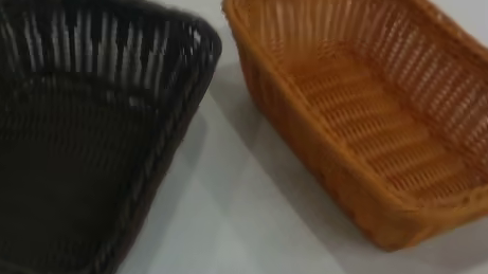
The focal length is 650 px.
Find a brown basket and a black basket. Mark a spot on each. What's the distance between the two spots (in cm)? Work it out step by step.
Brown basket: at (387, 99), depth ≈ 67.7 cm
Black basket: at (6, 176), depth ≈ 56.4 cm
Offset across the image ≈ 37.5 cm
Depth offset = 67.7 - 56.4 = 11.3 cm
Distance = √(offset across the image² + depth offset²) = √(37.5² + 11.3²) = 39.2 cm
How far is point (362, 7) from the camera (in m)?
0.695
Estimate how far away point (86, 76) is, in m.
0.631
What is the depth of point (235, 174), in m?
0.608
